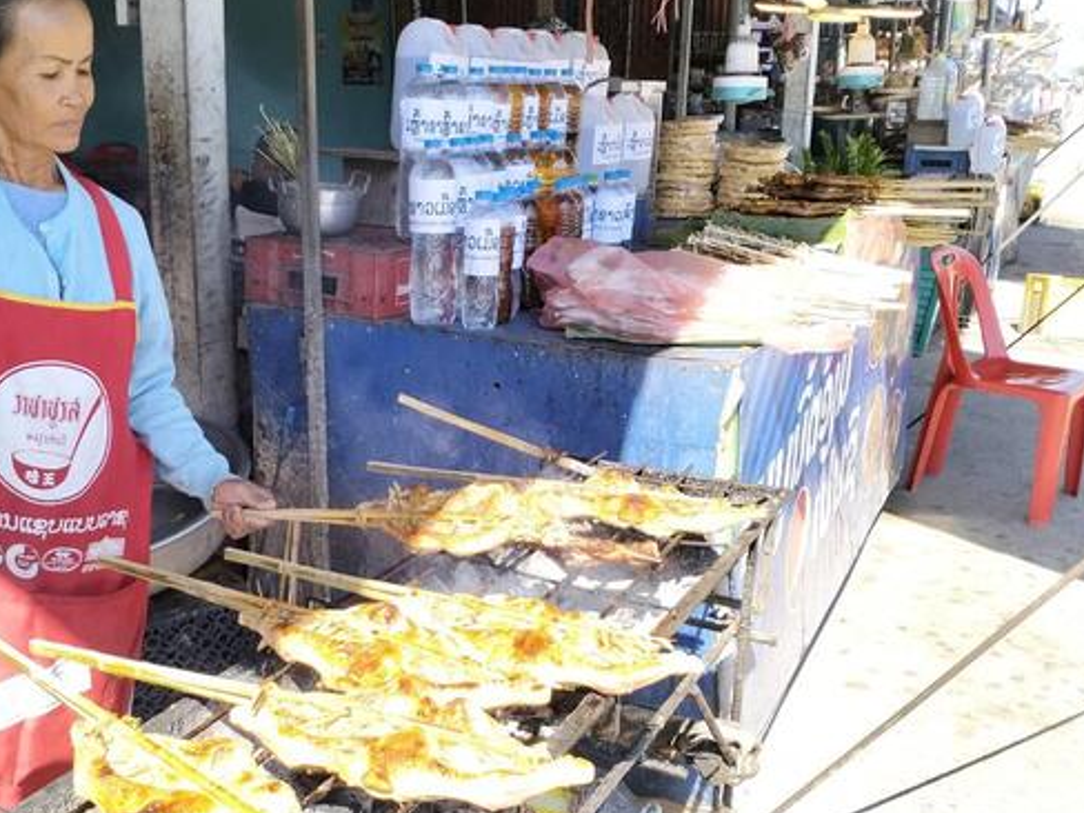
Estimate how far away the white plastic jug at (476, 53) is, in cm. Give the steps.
Edge pixels: (469, 23), (485, 82)
Physical span ≈ 20.3 cm
Apparent span = √((485 − 469)² + (82 − 23)²) = 61 px
Focal length ≈ 1220 px
Depth = focal length × physical span ÷ apparent span = 1220 × 20.3 ÷ 61 = 406.0 cm
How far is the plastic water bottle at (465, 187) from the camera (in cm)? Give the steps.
Edge pixels: (452, 148), (461, 228)
Physical span ≈ 26.3 cm
Apparent span = √((461 − 452)² + (228 − 148)²) = 81 px
Depth = focal length × physical span ÷ apparent span = 1220 × 26.3 ÷ 81 = 396.1 cm
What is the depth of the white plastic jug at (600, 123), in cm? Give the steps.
Edge pixels: (602, 85), (596, 173)
Physical span ≈ 35.0 cm
Apparent span = √((602 − 596)² + (173 − 85)²) = 88 px
Depth = focal length × physical span ÷ apparent span = 1220 × 35.0 ÷ 88 = 485.2 cm
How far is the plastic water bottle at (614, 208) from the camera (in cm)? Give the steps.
Edge pixels: (616, 170), (608, 245)
Physical span ≈ 30.0 cm
Apparent span = √((616 − 608)² + (245 − 170)²) = 75 px
Depth = focal length × physical span ÷ apparent span = 1220 × 30.0 ÷ 75 = 488.0 cm
